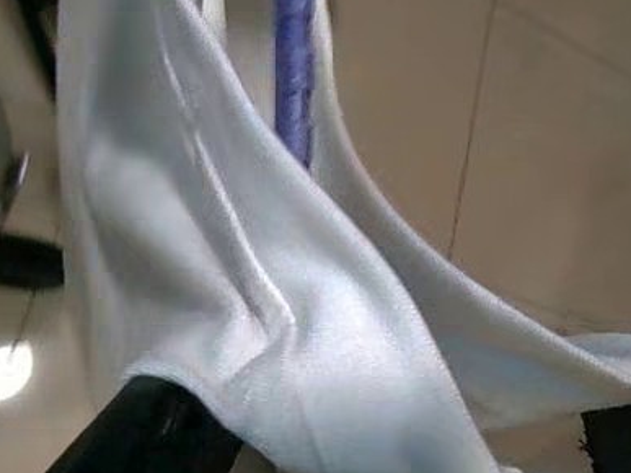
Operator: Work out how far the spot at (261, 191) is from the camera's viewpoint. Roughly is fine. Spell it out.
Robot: Eight centimetres.
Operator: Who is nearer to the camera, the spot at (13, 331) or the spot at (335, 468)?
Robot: The spot at (335, 468).
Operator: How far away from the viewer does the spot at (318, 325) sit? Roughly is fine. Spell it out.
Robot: Seven centimetres.
